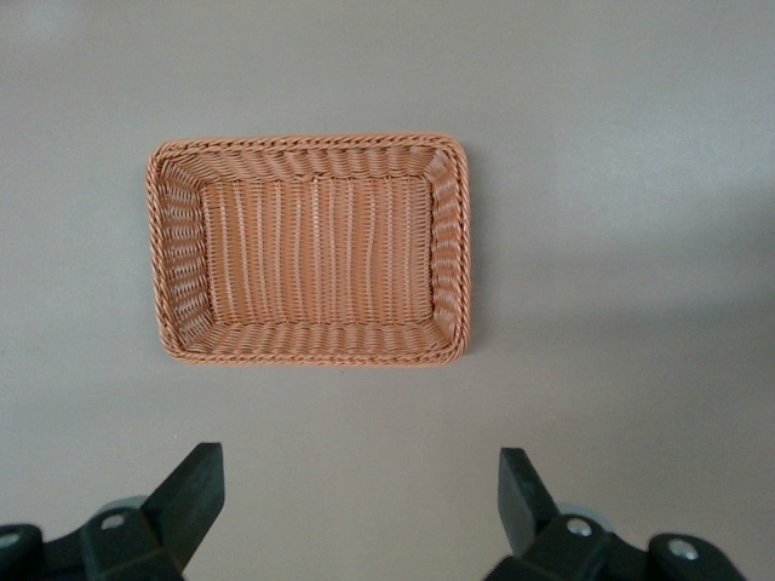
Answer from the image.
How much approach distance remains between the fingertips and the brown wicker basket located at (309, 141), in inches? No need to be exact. 14in
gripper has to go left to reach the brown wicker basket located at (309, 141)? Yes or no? yes
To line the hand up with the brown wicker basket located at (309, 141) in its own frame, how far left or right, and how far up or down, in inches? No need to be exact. 3in to the left; 8in up
